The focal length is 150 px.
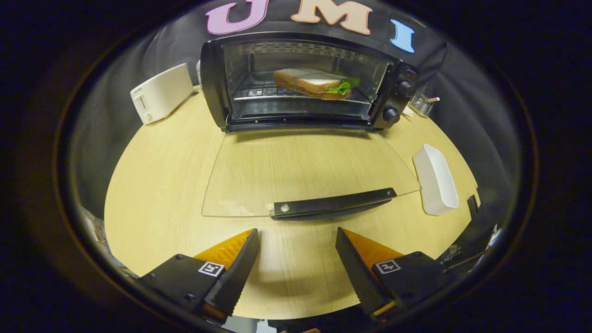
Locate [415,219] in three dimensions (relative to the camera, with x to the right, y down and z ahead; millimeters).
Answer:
(174, 81, 167)

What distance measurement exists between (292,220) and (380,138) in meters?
0.25

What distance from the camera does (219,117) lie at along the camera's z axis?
0.20m

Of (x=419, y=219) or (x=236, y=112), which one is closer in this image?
(x=419, y=219)

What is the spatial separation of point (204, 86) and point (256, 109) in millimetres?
109

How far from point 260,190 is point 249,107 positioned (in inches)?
6.87

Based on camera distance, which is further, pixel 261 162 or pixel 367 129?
pixel 367 129

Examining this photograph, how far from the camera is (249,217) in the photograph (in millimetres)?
157

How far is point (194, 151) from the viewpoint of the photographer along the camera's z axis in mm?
210

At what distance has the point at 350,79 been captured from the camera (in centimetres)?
19.0

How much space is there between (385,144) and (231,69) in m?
0.31

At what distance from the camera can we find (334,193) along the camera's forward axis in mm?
185

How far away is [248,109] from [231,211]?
193 mm

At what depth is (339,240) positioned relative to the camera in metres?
0.13

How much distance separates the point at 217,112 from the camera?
18.8cm

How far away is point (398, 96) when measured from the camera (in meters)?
0.19

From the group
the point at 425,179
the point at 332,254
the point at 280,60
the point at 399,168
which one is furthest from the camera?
the point at 280,60

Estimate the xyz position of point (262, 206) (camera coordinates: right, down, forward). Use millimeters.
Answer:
(-42, 45, 166)

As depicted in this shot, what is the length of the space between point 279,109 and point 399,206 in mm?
266

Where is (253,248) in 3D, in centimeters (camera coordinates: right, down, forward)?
(-4.2, 8.0, 11.9)

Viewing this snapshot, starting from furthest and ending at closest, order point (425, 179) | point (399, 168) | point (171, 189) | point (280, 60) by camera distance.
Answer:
point (280, 60) > point (399, 168) > point (425, 179) > point (171, 189)

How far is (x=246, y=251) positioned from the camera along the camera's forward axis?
101mm
